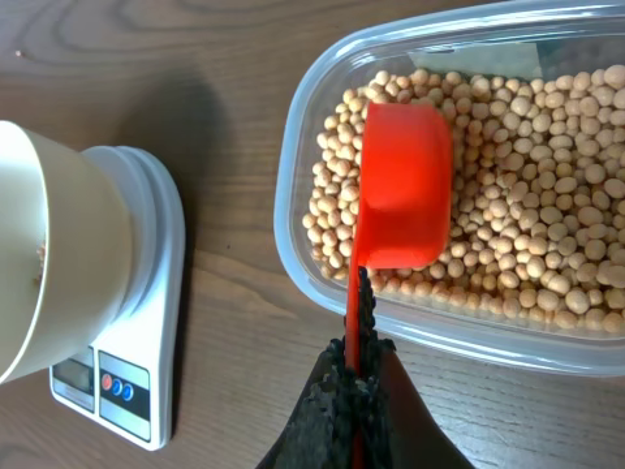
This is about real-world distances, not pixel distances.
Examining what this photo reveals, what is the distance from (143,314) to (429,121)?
0.253 meters

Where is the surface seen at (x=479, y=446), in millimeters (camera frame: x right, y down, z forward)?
(81, 103, 199)

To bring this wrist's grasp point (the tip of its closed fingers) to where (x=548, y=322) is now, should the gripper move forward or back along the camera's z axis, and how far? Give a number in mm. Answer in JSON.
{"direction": "forward", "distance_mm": 45}

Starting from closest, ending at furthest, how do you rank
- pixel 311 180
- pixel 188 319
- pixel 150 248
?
pixel 311 180 → pixel 150 248 → pixel 188 319

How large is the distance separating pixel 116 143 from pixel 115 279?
16.5 centimetres

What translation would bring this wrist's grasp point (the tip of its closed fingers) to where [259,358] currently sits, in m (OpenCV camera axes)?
(-0.041, 0.047, 0.186)

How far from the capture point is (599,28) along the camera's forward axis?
12.7 cm

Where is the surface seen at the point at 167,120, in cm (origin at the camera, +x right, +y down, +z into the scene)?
(-11.7, -9.3, 35.3)

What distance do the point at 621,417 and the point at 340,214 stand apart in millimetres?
147

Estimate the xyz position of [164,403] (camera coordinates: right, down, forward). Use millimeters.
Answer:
(-106, 121, 312)

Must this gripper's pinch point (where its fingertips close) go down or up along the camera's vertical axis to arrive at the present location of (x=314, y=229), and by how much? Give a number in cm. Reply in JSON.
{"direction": "up", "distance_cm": 3.6}

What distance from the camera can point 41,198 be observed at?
0.349m

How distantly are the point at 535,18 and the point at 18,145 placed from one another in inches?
12.63

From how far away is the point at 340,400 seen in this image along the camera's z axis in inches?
2.97

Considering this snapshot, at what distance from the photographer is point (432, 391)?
0.704ft

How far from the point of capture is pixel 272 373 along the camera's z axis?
273mm

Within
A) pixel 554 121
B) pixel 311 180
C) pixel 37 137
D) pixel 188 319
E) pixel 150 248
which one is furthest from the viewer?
pixel 188 319

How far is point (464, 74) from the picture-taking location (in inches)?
6.49

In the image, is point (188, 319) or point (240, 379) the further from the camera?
point (188, 319)

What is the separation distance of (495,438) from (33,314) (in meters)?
0.340

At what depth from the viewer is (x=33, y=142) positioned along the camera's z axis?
0.831 ft

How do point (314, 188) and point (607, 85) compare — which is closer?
point (607, 85)

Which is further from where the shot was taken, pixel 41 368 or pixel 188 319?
pixel 188 319

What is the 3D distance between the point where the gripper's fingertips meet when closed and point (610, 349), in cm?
8.1

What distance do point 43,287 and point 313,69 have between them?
0.180 m

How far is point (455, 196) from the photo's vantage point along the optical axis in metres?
0.168

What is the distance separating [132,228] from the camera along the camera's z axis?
29.1 cm
